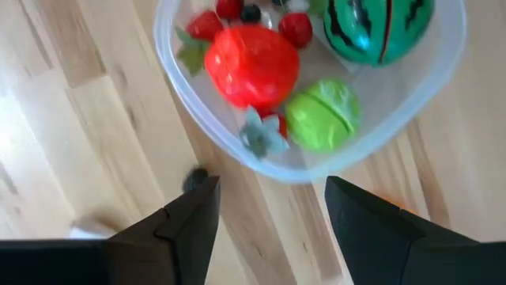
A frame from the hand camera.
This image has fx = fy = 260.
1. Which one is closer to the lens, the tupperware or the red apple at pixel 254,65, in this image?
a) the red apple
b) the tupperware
a)
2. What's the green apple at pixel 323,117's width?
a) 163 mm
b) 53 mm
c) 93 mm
b)
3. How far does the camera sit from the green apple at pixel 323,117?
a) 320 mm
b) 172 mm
b)
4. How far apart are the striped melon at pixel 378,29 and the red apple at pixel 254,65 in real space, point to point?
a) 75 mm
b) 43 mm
a)
